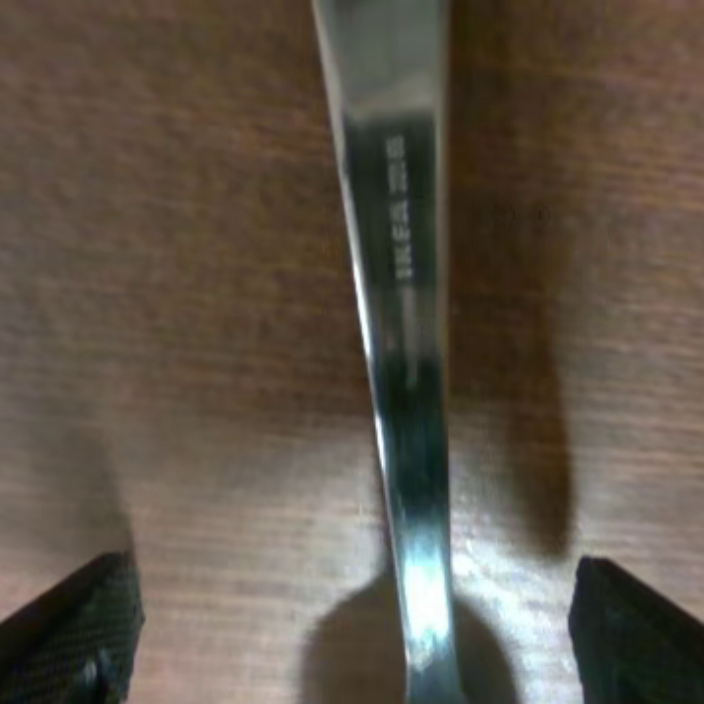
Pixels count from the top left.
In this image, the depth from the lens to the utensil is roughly 7.9 cm.
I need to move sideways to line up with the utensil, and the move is 0.4 cm right.
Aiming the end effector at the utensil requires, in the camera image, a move up.
